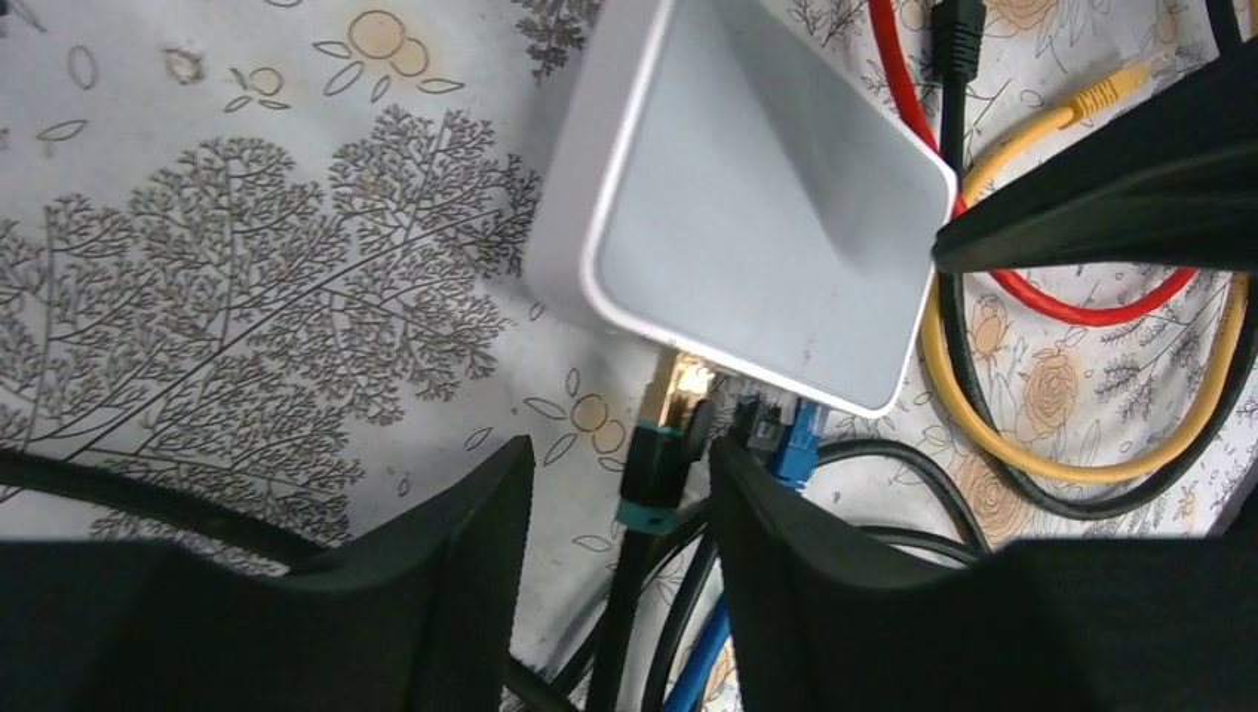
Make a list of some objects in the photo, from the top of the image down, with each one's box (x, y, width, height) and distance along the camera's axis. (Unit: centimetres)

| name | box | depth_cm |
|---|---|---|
| black cable | [939, 71, 30, 108] | 18.3 |
| blue ethernet cable | [663, 399, 165, 313] | 15.6 |
| black cable | [817, 439, 174, 114] | 19.4 |
| black cable | [0, 449, 325, 118] | 12.2 |
| black cable | [550, 500, 158, 196] | 16.8 |
| black cable | [586, 530, 68, 182] | 13.6 |
| black cable | [641, 533, 76, 179] | 16.5 |

